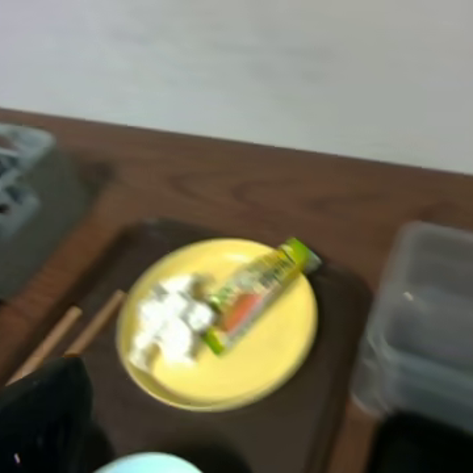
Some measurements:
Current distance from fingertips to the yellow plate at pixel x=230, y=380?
30.0 cm from the fingertips.
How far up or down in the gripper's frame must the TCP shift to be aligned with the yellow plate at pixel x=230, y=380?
It's 20.1 cm down in the gripper's frame.
